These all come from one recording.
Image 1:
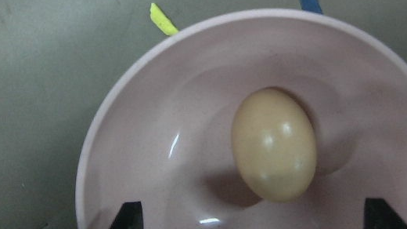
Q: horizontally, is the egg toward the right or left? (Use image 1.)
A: Right.
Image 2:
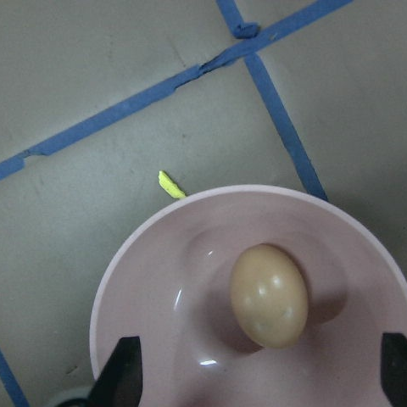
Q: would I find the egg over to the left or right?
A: Right.
